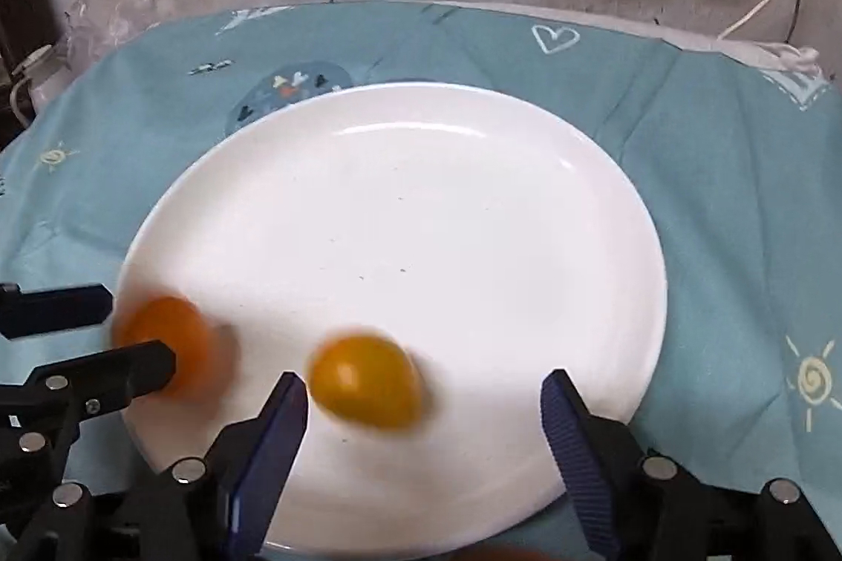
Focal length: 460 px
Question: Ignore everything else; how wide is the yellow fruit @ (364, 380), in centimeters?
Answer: 4.1

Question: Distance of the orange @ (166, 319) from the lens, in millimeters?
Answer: 165

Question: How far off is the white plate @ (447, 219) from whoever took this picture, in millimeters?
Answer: 232

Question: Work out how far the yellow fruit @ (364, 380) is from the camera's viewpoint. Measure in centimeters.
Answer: 15.2

